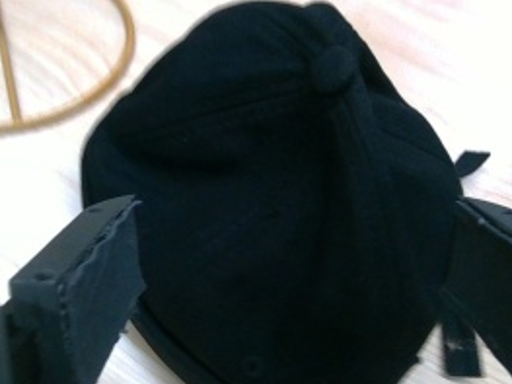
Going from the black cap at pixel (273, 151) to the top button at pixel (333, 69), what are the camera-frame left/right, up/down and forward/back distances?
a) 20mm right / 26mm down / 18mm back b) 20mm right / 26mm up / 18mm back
b
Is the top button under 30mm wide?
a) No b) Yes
b
